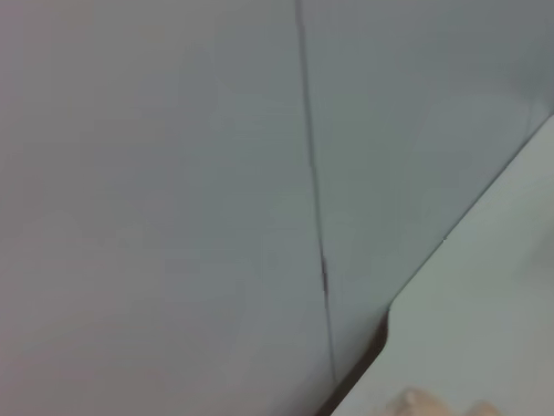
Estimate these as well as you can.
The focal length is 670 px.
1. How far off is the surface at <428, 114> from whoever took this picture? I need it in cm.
56.1 cm.
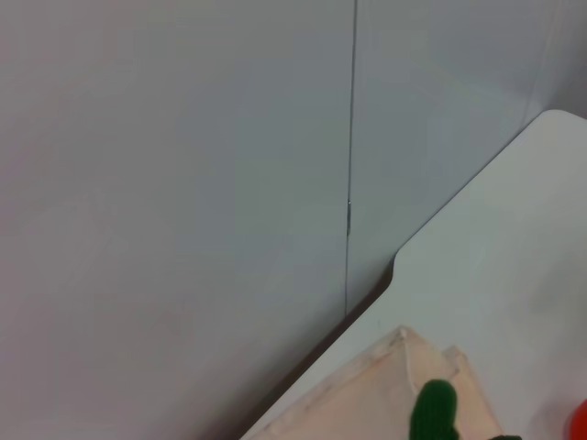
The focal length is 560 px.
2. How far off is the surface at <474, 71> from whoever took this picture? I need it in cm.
57.8 cm.
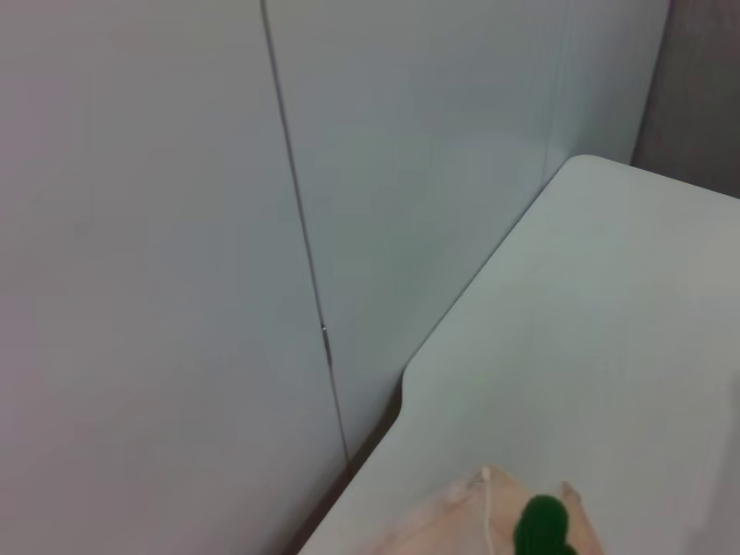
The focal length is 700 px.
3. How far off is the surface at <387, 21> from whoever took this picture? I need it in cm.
41.8 cm.
